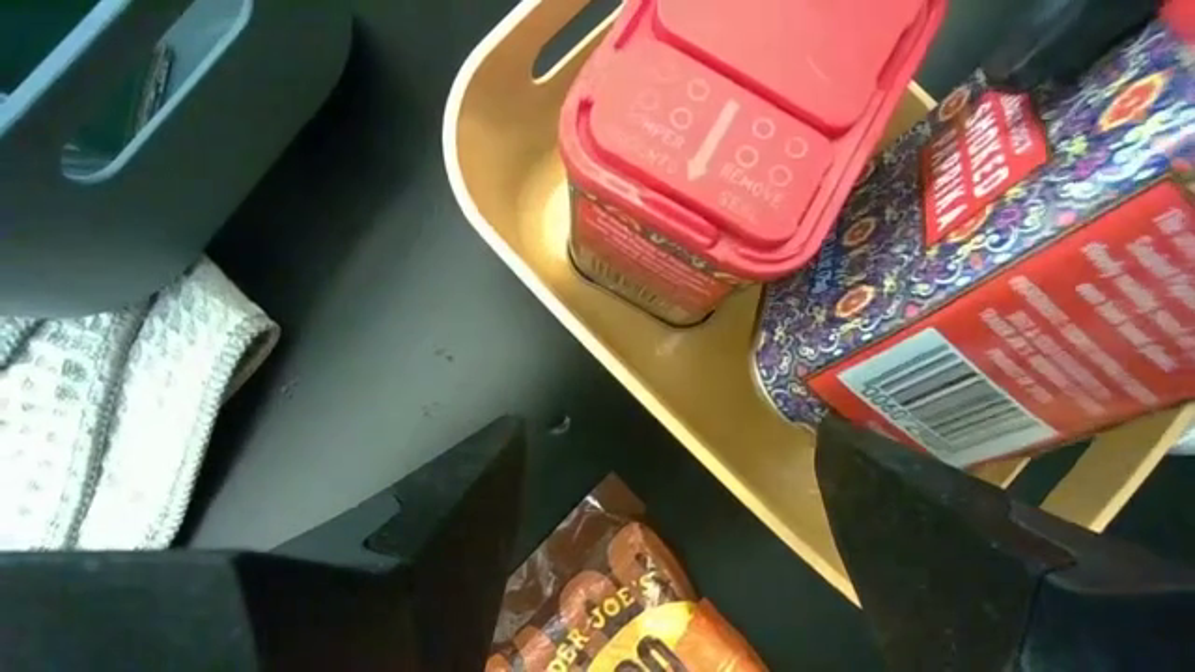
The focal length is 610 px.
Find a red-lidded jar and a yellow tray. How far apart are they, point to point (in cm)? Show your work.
Red-lidded jar: at (736, 94), depth ≈ 9.8 cm
Yellow tray: at (682, 370), depth ≈ 17.5 cm
Offset in the image plane ≈ 4.8 cm
Depth offset = 17.5 - 9.8 = 7.7 cm
Total distance = √(offset in the image plane² + depth offset²) = √(4.8² + 7.7²) = 9.1 cm
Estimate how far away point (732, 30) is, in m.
0.099
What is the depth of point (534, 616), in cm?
16.5
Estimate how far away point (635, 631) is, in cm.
16.2
